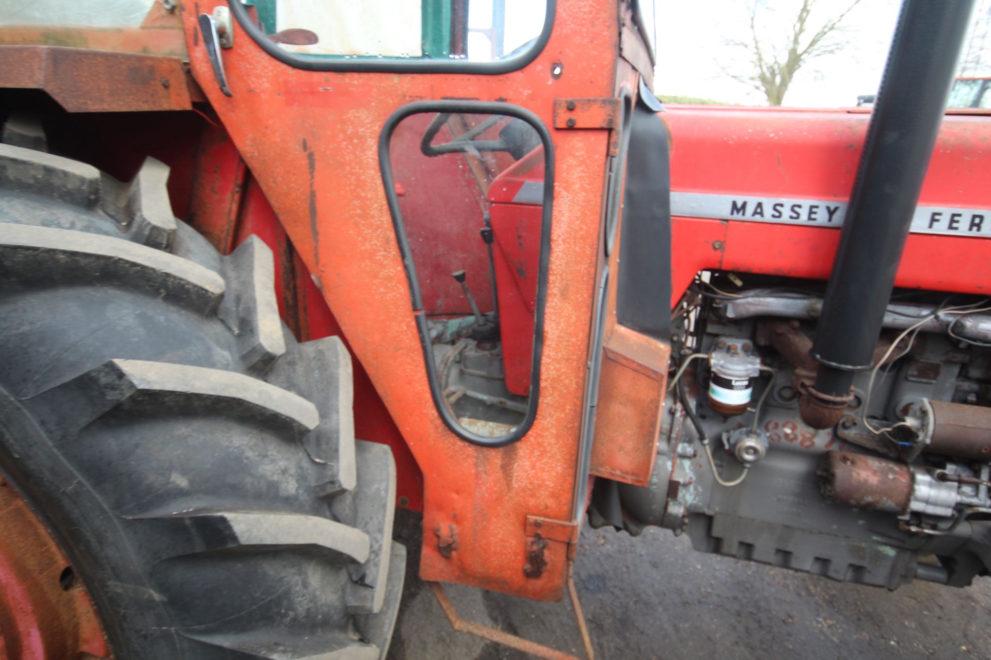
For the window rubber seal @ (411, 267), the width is 23.6 cm.
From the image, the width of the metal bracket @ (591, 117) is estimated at 4.6 cm.
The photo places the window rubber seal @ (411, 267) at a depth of 114.4 cm.
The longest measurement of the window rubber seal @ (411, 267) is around 57.0 cm.
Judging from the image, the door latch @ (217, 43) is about 13.3 cm long.
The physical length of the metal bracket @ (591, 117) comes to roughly 10.3 cm.
